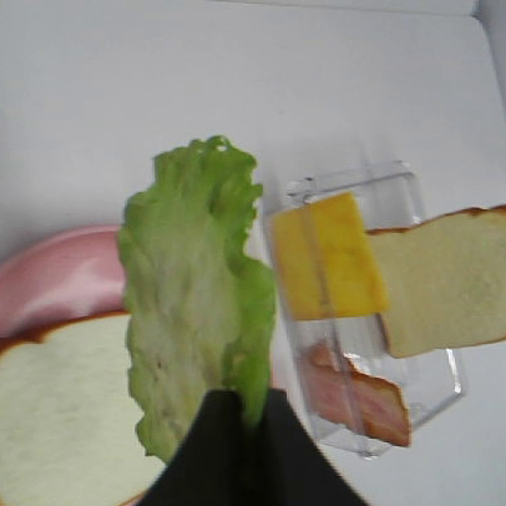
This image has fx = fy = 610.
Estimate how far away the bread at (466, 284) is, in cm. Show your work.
Actual span ≈ 9.9 cm
Opposite edges: (453, 213), (477, 344)
Span in the image = √((477 - 453)² + (344 - 213)²) = 133 px
Distance from the camera = focal length × actual span / span in the image = 610 × 9.9 / 133 = 45.4 cm
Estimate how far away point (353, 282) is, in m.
0.39
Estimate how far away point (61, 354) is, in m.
0.31
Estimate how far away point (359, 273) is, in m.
0.39
